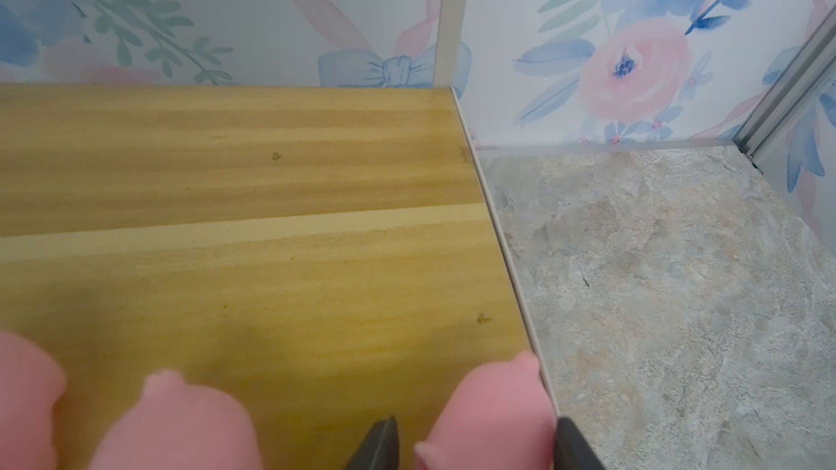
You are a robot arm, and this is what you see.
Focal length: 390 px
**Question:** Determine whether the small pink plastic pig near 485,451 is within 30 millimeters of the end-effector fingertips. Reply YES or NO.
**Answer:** YES

